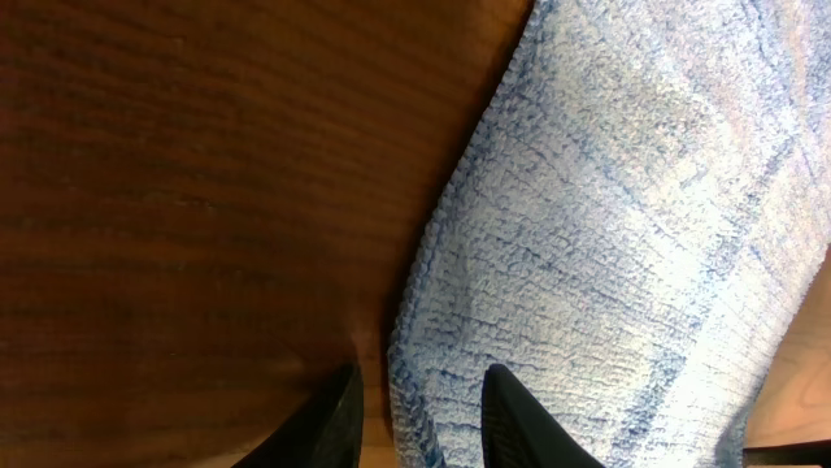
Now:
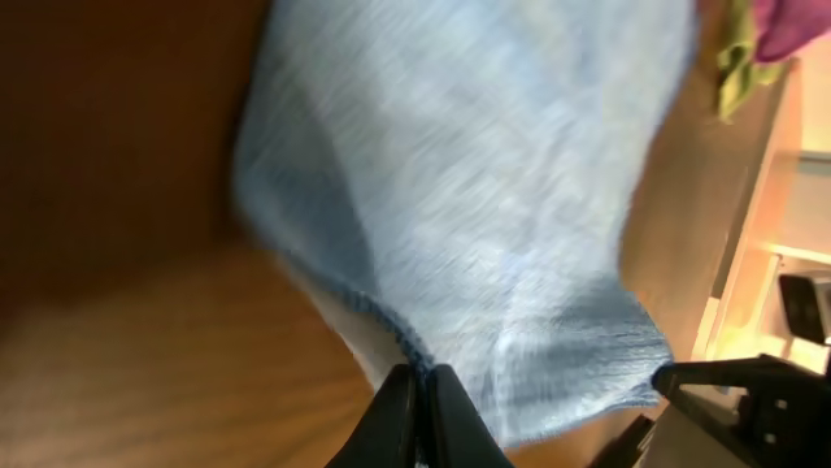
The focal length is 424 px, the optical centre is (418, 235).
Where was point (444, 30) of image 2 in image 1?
[709, 31]
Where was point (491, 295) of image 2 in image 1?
[689, 327]
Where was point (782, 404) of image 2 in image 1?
out of view
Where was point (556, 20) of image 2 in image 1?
[813, 25]
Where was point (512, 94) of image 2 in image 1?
[753, 106]
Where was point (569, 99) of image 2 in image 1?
[805, 117]
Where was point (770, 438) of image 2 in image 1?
out of view
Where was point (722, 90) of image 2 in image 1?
out of view
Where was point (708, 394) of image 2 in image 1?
out of view
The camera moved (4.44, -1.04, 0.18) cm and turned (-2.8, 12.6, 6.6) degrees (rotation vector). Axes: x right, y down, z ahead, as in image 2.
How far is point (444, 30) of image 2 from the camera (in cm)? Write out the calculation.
In image 1: (709, 31)
Lens distortion: small
Corrected for the turn = (709, 31) rotated by (2.8, -12.6, -6.6) degrees = (570, 4)
Shift in x = 570 - 444 = 126 px
Pixels from centre = 570 - 418 = 152 px
Depth = (focal length · move right - pixels from centre · move ahead) / shift = (424 · 4.44 - 152 · 0.18) / 126 = (1882.56 - 27.36) / 126 = 1855.2 / 126 = 14.7 cm
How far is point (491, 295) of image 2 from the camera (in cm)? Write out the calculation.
In image 1: (689, 327)
Lens distortion: small
Corrected for the turn = (689, 327) rotated by (2.8, -12.6, -6.6) degrees = (577, 274)
Shift in x = 577 - 491 = 86 px
Pixels from centre = 577 - 418 = 159 px
Depth = (focal length · move right - pixels from centre · move ahead) / shift = (424 · 4.44 - 159 · 0.18) / 86 = (1882.56 - 28.62) / 86 = 1853.94 / 86 = 21.6 cm
